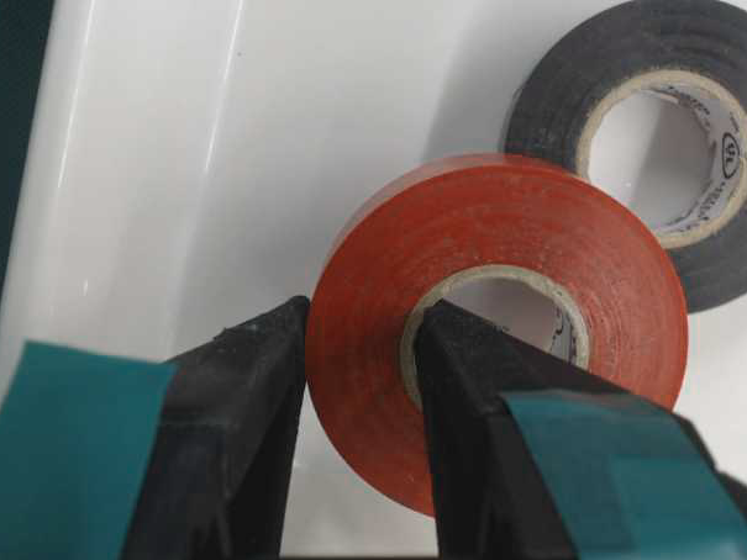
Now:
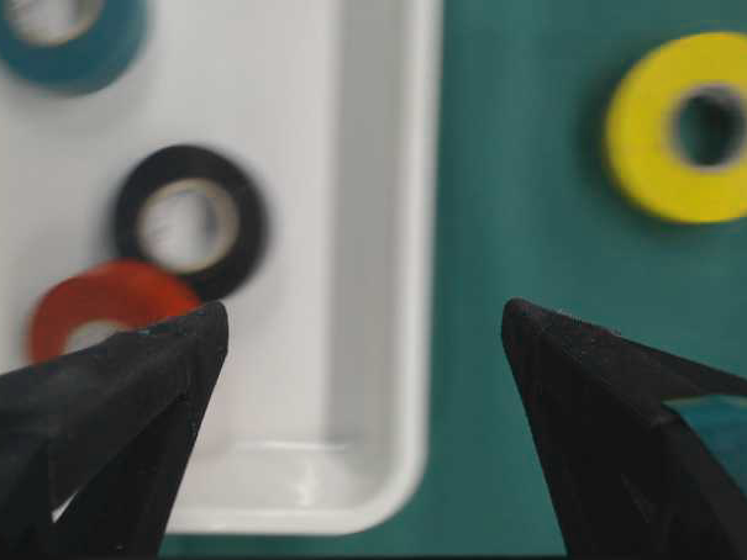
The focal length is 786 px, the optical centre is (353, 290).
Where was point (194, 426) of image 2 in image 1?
on the gripper
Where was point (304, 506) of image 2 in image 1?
out of view
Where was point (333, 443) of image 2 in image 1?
out of view
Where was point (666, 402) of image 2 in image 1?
on the gripper
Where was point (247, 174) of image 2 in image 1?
out of view
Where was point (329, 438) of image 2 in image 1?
out of view
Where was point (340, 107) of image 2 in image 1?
out of view
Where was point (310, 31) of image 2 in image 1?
out of view
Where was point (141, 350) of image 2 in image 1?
on the gripper
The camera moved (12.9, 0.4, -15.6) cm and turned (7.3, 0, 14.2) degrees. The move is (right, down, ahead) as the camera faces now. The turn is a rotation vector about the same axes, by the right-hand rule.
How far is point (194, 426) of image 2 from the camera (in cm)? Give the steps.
Same point in image 1: it moves with the camera, so can't triangulate
Estimated depth ≈ 14.7 cm
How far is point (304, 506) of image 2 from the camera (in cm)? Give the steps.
Same point in image 1: out of view, so can't triangulate
Estimated depth ≈ 30.6 cm
